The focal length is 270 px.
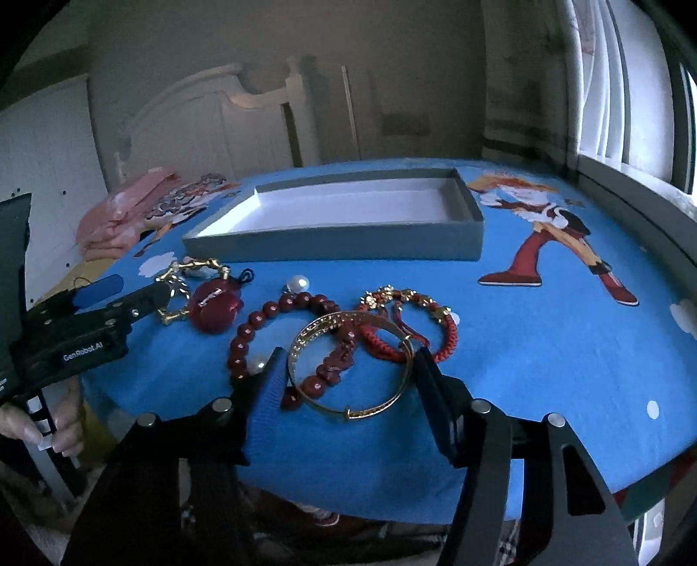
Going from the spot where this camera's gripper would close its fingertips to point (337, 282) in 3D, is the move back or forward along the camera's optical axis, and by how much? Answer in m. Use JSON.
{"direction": "forward", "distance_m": 0.069}

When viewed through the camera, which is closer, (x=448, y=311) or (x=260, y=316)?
(x=448, y=311)

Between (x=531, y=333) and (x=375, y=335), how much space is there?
94mm

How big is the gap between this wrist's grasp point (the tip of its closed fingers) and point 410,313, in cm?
5.2

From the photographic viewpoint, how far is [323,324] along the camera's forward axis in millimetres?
145

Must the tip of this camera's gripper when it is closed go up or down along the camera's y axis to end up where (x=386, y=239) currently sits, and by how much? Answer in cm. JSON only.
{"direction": "up", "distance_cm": 7.3}

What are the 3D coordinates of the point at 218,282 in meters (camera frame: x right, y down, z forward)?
(-0.096, -0.004, 0.179)

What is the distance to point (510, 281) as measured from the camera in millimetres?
170

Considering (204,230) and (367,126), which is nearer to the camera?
(204,230)

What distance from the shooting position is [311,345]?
14.6 centimetres

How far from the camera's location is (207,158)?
3.550 feet

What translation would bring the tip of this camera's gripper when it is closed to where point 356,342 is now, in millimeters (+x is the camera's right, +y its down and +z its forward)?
(2, -7, 15)

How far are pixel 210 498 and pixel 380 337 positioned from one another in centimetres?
11.6

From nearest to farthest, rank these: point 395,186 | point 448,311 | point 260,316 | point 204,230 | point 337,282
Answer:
point 448,311 → point 260,316 → point 337,282 → point 204,230 → point 395,186

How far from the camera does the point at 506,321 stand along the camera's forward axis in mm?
142

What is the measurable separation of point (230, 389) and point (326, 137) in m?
1.05

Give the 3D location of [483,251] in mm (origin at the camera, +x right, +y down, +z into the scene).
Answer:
(111, -30, 204)

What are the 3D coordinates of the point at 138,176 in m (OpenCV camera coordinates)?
(-1.142, -0.601, 1.015)

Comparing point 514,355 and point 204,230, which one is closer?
point 514,355

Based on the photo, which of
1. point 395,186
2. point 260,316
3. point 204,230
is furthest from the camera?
point 395,186

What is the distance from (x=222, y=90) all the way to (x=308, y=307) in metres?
1.25

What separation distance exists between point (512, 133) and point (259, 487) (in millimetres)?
807

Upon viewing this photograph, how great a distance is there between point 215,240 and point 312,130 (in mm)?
890

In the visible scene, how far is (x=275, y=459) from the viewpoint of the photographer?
0.325ft

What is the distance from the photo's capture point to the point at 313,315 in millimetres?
172

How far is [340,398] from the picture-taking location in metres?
0.12

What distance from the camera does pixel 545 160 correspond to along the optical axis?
0.49m
